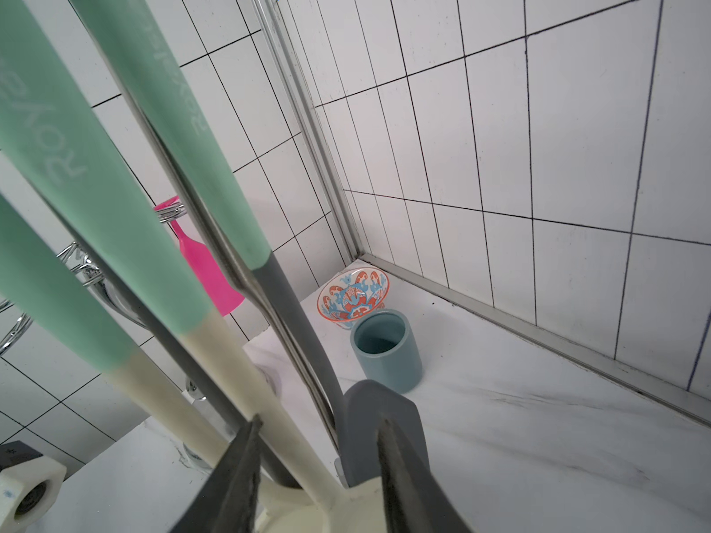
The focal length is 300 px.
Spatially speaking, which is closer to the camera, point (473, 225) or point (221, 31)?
point (473, 225)

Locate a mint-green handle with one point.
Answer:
(235, 369)

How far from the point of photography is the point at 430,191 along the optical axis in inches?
17.20

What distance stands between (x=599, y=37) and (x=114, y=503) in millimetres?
698

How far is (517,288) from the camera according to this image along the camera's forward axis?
410 millimetres

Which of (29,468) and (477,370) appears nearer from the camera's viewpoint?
(29,468)

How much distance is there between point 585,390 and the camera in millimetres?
330

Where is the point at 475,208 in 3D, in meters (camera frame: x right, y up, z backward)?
(0.146, 0.068, -0.394)

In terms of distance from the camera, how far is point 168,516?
34.4cm

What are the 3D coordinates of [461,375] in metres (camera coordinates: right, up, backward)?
(0.124, -0.123, -0.381)

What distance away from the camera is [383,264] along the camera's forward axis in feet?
2.090

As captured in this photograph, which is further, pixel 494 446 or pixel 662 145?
pixel 494 446

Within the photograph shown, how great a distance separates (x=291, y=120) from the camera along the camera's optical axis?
56.1cm

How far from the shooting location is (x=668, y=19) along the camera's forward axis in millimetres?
206

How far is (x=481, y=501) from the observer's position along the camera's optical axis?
0.281m

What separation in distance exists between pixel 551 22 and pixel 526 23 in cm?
1.8

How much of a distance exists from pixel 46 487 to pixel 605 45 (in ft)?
1.561

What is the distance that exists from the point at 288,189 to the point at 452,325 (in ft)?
1.256
